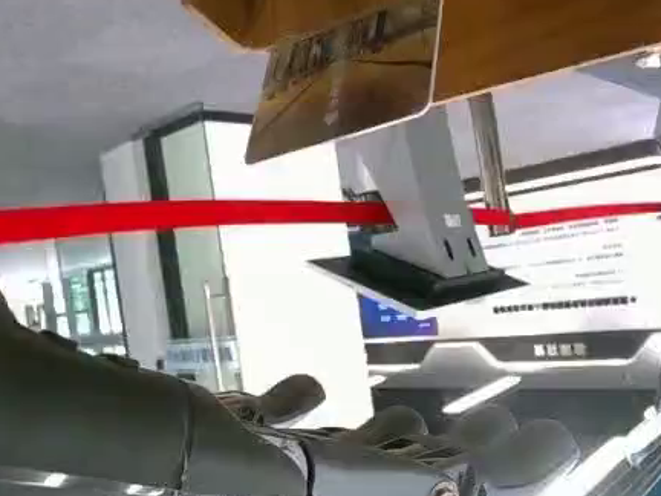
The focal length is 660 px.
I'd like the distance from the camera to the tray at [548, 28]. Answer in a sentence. In this image, the depth of the tray at [548, 28] is roughly 15.7 cm.
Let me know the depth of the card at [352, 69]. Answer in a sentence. Measured from the camera, the card at [352, 69] is 15.3 cm away.
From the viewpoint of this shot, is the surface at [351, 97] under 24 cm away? Yes.
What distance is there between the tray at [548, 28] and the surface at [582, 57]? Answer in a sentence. The Euclidean distance from the tray at [548, 28] to the surface at [582, 57] measures 1.1 cm.
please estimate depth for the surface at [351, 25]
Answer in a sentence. The surface at [351, 25] has a depth from the camera of 15.7 cm.
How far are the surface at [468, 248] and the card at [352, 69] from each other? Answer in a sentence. The estimated distance from the card at [352, 69] to the surface at [468, 248] is 132.3 cm.
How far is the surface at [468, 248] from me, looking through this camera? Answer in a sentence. The surface at [468, 248] has a depth from the camera of 144.0 cm.
